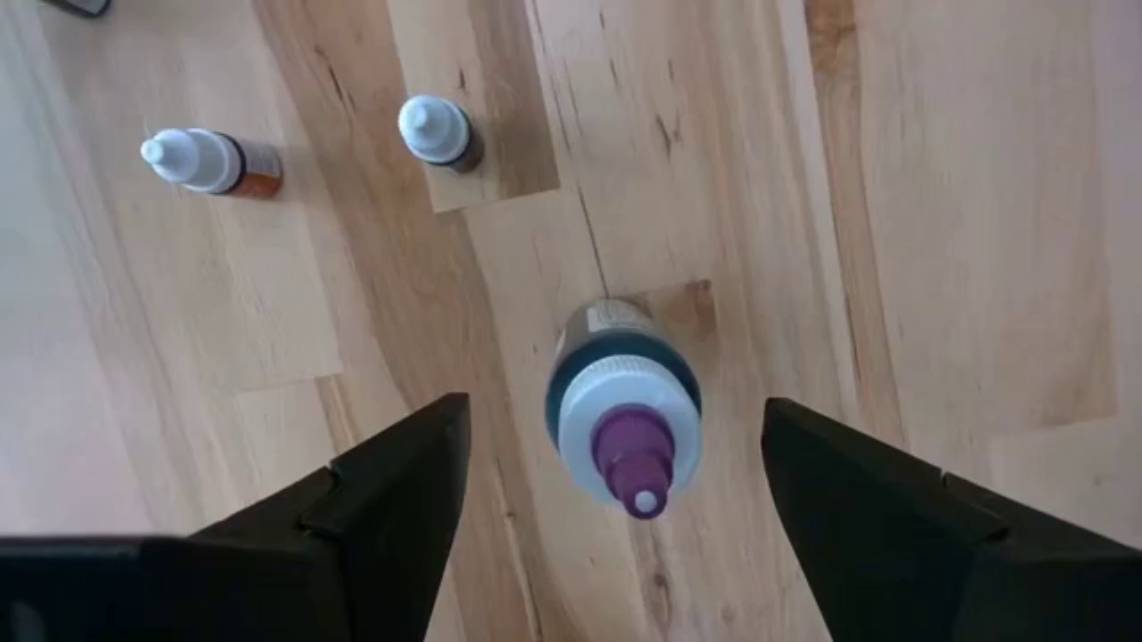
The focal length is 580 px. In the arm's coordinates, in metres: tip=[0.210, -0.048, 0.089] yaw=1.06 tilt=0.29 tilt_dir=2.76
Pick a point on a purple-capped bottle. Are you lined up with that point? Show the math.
Purple-capped bottle: at (621, 414)
Where the gripper would land: (628, 426)
Gap right in the image: about -0.001 m
Gap up in the image: about 0.004 m
Image right, in the arm's axes = (cos(yaw), sin(yaw)) = (cos(1.06), sin(1.06)) = (0.489, 0.872)
Image up, in the arm's axes = (-sin(yaw), cos(yaw)) = (-0.872, 0.489)
Move = gap right * image right + gap up * image up = -0.001 * (0.489, 0.872) + 0.004 * (-0.872, 0.489) = (-0.004, 0.001) m
Goal = tip + move = (0.210, -0.048) + (-0.004, 0.001) = (0.206, -0.047) m
Distance to move = sqrt((-0.004)^2 + 0.001^2) = 0.004 m
Lined up (within 0.02 m)? 0.004 < 0.02, so yes
